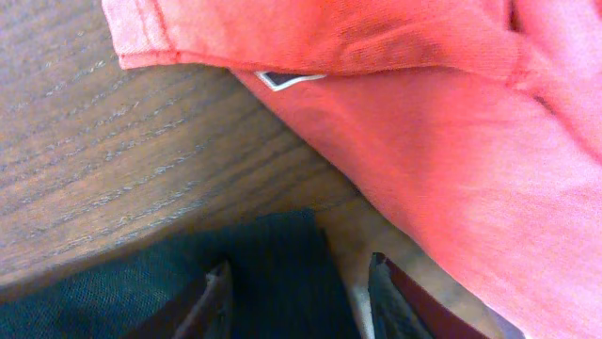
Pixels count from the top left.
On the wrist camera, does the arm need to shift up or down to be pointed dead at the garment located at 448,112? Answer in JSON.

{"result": "up"}

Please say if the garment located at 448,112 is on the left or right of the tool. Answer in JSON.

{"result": "right"}

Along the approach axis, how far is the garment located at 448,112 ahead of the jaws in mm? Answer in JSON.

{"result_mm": 17}

